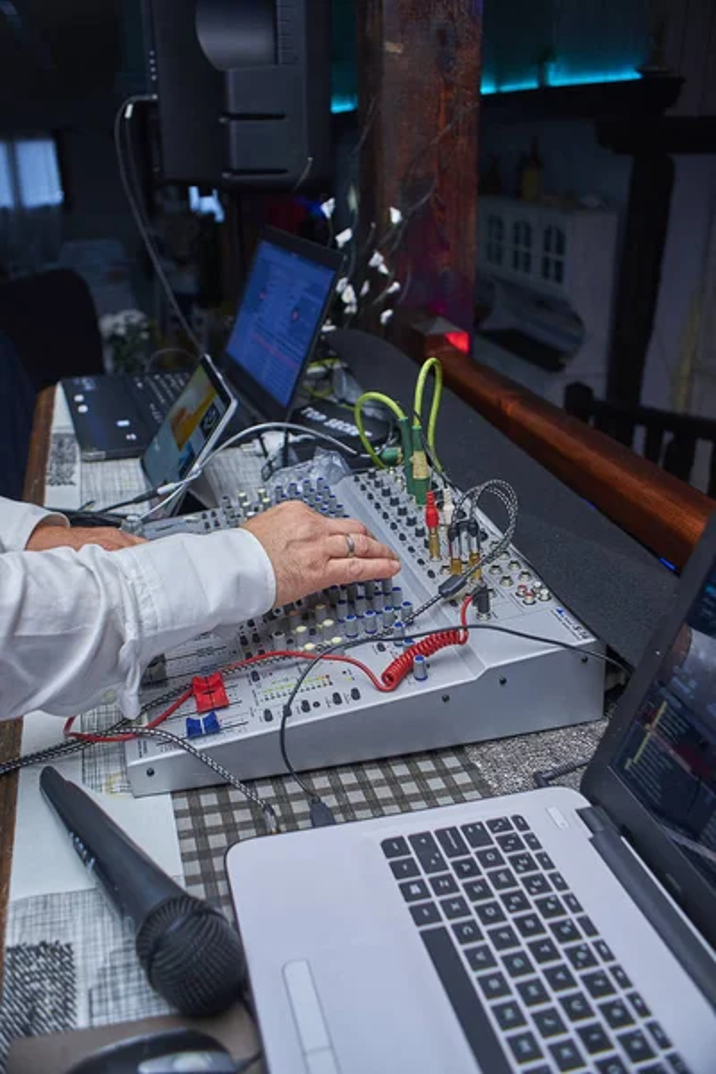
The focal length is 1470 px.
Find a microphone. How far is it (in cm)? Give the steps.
Position in the image: (154, 908)
Opposite edges: (43, 768), (230, 1005)
Size in pixels = √((230 - 43)² + (1005 - 768)²) = 302 px
Physical size ≈ 18.4 cm
Depth = focal length · physical size / size in pixels = 1470 · 18.4 / 302 = 89.6 cm
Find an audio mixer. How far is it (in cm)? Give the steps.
Position in the image: (373, 618)
Opposite edges: (144, 693), (577, 622)
Size in pixels = √((577 - 144)² + (693 - 622)²) = 439 px
Physical size ≈ 33.7 cm
Depth = focal length · physical size / size in pixels = 1470 · 33.7 / 439 = 112.8 cm
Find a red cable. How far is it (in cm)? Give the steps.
Position in the image: (287, 654)
Opposite edges: (65, 733), (466, 636)
Size in pixels = √((466 - 65)² + (733 - 636)²) = 413 px
Physical size ≈ 31.3 cm
Depth = focal length · physical size / size in pixels = 1470 · 31.3 / 413 = 111.4 cm
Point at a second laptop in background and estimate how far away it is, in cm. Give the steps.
Position in the image: (244, 366)
Opposite edges: (83, 448), (340, 262)
Size in pixels = √((340 - 83)² + (448 - 262)²) = 317 px
Physical size ≈ 38.6 cm
Depth = focal length · physical size / size in pixels = 1470 · 38.6 / 317 = 179.0 cm
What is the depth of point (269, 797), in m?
1.089
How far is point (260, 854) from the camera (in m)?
0.984
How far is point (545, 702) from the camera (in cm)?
113.8
